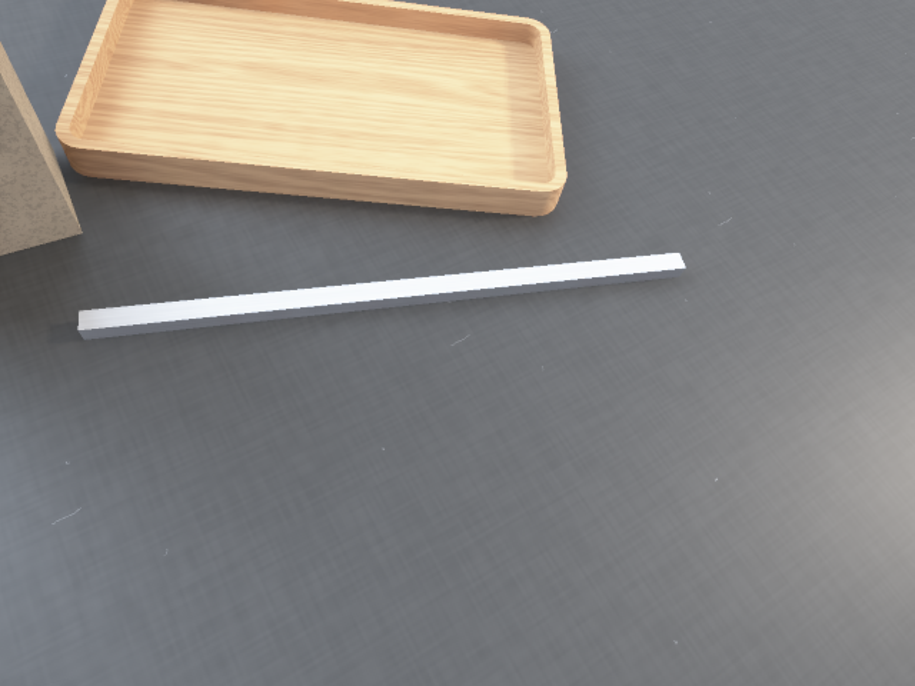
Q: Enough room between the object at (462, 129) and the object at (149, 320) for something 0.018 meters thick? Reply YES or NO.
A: YES
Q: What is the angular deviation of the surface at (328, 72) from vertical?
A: 90 deg
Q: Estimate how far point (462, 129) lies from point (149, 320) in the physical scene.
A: 0.178 meters
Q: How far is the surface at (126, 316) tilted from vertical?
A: 90 deg
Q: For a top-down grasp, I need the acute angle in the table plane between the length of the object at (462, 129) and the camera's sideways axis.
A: 0 deg
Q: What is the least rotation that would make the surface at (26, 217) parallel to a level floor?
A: 90 deg
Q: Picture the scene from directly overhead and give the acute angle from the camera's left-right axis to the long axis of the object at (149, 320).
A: 12 deg
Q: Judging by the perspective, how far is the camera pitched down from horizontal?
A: 59 deg
